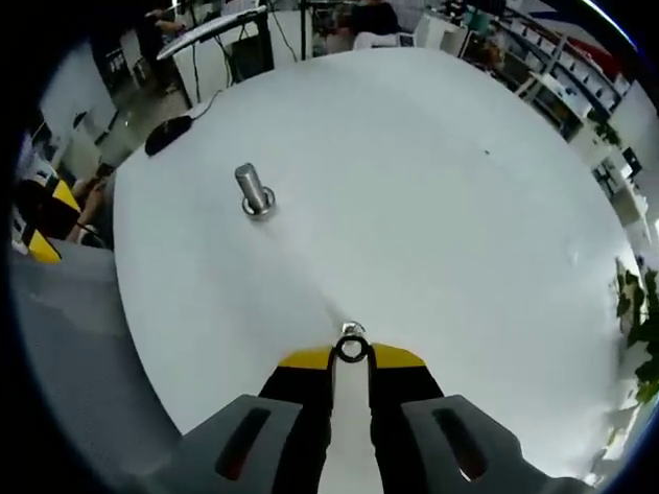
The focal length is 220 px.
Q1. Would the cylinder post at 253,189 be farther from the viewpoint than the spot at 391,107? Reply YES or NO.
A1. NO

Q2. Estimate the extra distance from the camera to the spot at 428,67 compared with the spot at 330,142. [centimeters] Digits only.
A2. 15.1

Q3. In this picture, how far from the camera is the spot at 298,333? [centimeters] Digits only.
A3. 18.5

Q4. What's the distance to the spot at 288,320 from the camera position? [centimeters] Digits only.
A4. 18.9

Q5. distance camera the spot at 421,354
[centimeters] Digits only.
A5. 17.3

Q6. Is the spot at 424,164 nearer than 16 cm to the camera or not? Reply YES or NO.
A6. NO

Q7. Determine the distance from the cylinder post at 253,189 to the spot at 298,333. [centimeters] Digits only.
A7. 13.7

